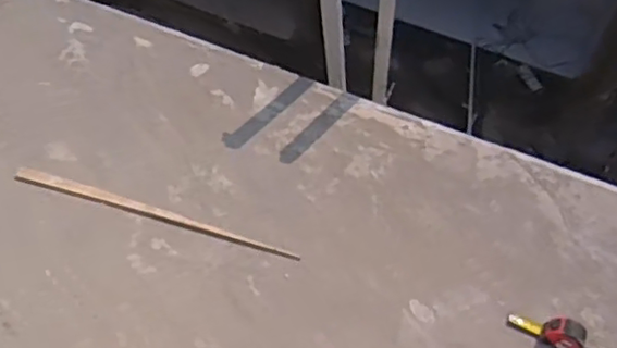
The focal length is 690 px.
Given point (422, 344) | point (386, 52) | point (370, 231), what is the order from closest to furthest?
point (422, 344) → point (370, 231) → point (386, 52)

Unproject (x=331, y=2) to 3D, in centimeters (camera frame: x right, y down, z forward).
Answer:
(5.5, -41.1, 165.9)

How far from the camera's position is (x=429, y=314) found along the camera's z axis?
4.782 feet

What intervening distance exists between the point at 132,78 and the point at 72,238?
486 mm

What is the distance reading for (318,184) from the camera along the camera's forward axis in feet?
5.389

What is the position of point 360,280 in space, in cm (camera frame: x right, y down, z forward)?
(11.3, 22.9, 149.6)

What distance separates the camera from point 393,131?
1741mm

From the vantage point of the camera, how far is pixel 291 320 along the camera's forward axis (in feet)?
4.676

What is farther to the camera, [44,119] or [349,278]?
[44,119]

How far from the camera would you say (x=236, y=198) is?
63.09 inches

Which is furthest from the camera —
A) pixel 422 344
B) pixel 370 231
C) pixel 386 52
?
pixel 386 52

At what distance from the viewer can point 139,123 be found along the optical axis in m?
1.714

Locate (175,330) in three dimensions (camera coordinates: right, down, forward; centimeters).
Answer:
(-26.8, 31.5, 139.6)

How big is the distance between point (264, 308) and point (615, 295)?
2.496 feet

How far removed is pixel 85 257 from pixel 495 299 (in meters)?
0.885

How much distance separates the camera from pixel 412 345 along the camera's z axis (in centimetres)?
141.8

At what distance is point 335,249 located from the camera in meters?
1.539

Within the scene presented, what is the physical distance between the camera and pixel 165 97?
177.3 centimetres

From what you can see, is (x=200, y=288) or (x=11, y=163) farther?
(x=11, y=163)

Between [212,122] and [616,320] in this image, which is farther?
[212,122]

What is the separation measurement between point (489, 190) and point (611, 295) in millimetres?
352

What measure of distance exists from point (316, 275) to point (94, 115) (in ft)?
2.279

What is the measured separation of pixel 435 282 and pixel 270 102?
61.3 centimetres
